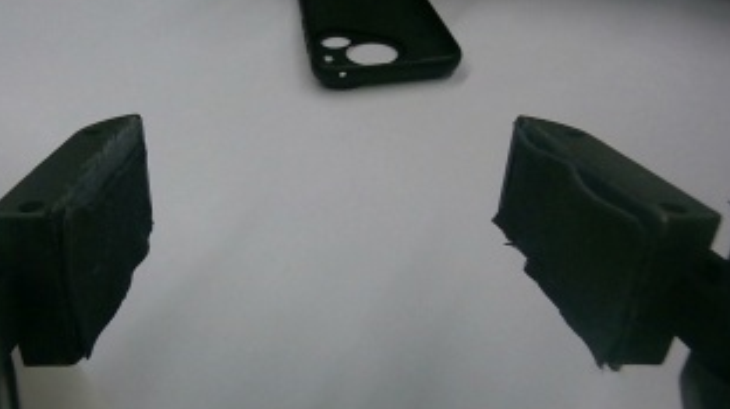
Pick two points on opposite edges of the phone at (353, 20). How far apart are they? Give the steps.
True span ≈ 8.2 cm
Opposite edges: (302, 27), (434, 10)
Span in the image = √((434 − 302)² + (27 − 10)²) = 133 px
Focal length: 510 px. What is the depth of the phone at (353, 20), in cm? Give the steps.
Depth = focal length × true span ÷ span in the image = 510 × 8.2 ÷ 133 = 31.4 cm
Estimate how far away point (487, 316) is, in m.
0.165
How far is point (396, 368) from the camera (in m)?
0.155
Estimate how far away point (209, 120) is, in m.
0.257
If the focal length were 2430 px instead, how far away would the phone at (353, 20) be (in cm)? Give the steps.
Depth = focal length × true span ÷ span in the image = 2430 × 8.2 ÷ 133 = 149.8 cm
